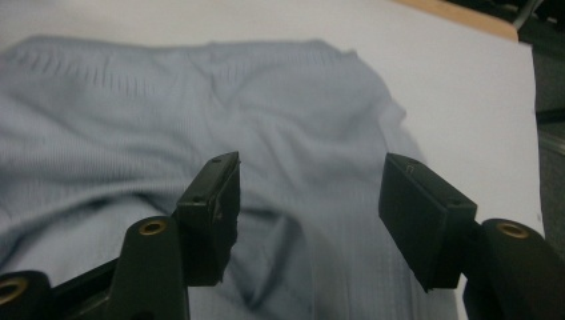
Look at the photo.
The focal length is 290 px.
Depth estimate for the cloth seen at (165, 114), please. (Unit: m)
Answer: 0.227
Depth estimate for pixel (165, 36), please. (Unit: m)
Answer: 0.288
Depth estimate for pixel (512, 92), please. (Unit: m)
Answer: 0.294
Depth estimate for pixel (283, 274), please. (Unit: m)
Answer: 0.173
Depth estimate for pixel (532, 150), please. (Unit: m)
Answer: 0.253
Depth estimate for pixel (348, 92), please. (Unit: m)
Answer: 0.261
